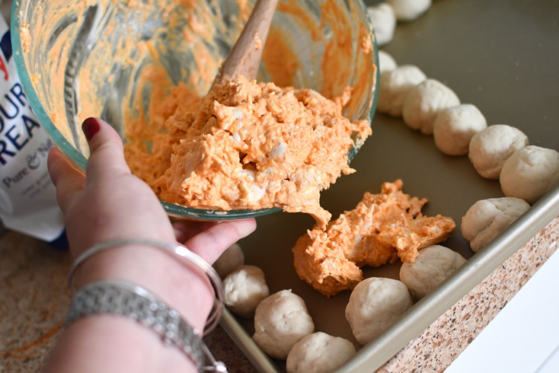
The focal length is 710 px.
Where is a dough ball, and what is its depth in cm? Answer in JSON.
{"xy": [281, 323], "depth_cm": 42.3}
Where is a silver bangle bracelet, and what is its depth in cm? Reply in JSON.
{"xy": [173, 253], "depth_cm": 35.1}
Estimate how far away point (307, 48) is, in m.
0.54
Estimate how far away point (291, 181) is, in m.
0.41
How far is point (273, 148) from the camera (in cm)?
41.0
